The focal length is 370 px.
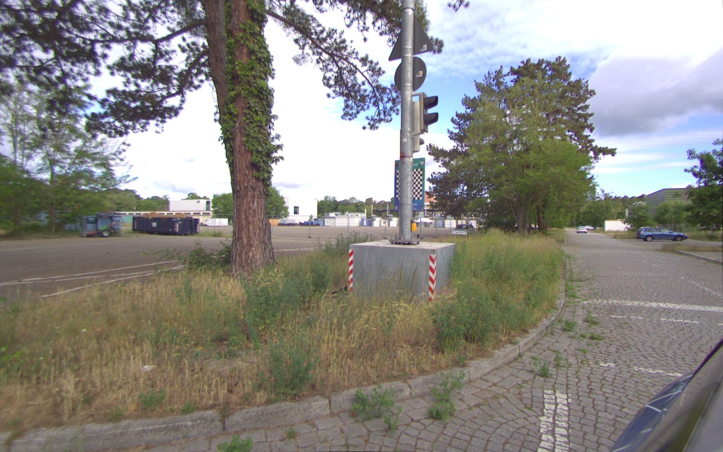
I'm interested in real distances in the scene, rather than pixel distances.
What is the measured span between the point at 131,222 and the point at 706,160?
45925 millimetres

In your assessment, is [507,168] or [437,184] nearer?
[507,168]

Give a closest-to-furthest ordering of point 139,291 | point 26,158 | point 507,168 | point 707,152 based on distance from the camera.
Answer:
point 139,291 < point 26,158 < point 707,152 < point 507,168

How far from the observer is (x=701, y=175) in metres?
25.2

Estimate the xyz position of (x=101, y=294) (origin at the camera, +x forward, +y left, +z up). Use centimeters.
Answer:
(599, 408, -113)

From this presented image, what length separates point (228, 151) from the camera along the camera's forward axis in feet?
23.9

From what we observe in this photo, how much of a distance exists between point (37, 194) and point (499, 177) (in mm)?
36956

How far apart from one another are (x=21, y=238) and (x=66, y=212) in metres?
6.35

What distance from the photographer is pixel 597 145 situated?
40.1 m

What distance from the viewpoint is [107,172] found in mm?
24851

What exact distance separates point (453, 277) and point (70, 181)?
24174mm

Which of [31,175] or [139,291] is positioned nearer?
[139,291]

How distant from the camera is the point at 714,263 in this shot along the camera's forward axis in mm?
15933

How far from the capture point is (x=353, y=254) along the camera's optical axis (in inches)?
234

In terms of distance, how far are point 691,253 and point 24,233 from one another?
40.5 meters

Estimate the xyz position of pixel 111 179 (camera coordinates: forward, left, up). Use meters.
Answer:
(24.46, 16.04, 2.64)

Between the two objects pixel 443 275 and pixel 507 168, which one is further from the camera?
pixel 507 168

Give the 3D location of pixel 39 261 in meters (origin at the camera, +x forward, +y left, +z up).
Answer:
(11.84, 10.04, -1.22)

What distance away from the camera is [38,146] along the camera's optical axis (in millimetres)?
22421

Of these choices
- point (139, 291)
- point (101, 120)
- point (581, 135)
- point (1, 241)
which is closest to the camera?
point (139, 291)

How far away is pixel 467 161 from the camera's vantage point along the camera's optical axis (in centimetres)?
3506

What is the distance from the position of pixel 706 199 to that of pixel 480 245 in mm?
17056

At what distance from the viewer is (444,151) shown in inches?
1740
